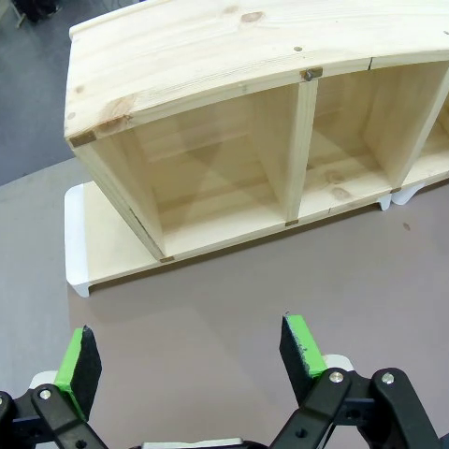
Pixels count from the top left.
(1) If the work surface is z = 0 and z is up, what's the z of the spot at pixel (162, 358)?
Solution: around 0.0 cm
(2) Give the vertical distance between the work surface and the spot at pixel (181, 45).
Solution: around 33.0 cm
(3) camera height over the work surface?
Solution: around 49.4 cm
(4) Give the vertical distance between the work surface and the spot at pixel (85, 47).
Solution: around 33.0 cm
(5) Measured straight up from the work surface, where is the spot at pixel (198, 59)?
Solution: around 32.9 cm
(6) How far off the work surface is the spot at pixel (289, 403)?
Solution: around 0.0 cm
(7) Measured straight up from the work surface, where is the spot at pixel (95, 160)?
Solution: around 28.6 cm
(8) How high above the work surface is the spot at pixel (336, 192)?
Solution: around 6.7 cm
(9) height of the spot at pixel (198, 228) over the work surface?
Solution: around 6.1 cm
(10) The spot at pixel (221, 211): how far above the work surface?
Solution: around 5.9 cm
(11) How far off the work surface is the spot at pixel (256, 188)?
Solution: around 5.8 cm
